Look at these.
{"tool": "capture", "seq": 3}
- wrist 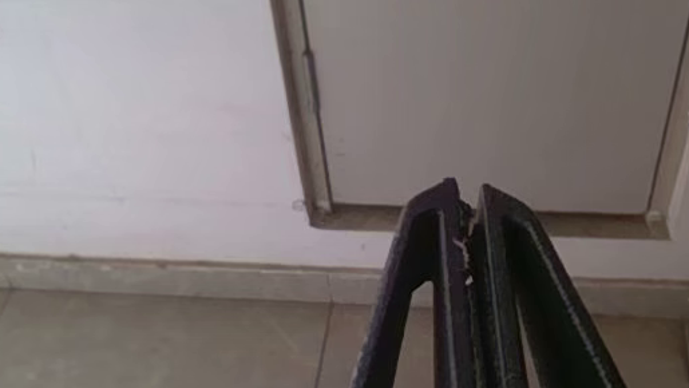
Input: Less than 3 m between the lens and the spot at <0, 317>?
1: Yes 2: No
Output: 1
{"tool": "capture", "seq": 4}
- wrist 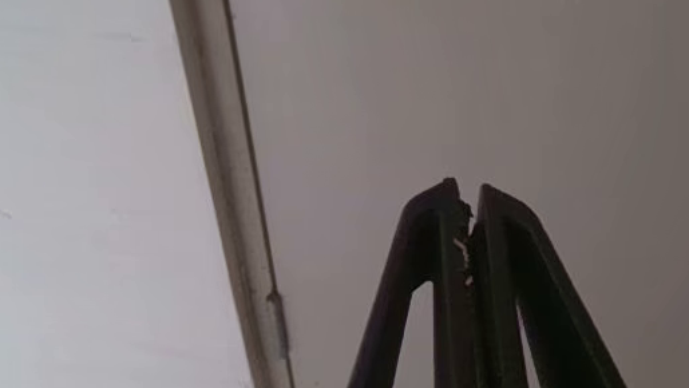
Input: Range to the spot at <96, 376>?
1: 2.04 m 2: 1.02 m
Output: 2
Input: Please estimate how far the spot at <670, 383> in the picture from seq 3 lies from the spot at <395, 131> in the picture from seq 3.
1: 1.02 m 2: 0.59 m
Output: 2
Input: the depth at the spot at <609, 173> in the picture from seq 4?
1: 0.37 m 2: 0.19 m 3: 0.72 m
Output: 3
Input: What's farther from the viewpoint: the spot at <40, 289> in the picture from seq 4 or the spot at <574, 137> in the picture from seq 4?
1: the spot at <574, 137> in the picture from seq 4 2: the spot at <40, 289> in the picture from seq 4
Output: 2
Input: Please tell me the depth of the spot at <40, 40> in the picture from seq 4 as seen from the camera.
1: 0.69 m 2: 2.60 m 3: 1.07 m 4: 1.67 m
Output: 1
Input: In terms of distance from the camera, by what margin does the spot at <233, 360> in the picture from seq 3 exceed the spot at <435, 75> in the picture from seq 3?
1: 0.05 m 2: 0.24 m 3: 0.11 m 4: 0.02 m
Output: 2
